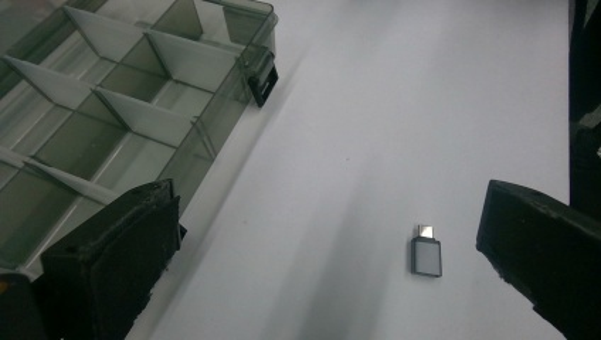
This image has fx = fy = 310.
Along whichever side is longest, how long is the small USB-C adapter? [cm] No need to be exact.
3 cm
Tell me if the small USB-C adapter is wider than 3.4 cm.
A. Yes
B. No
B
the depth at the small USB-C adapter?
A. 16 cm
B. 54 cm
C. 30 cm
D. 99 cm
A
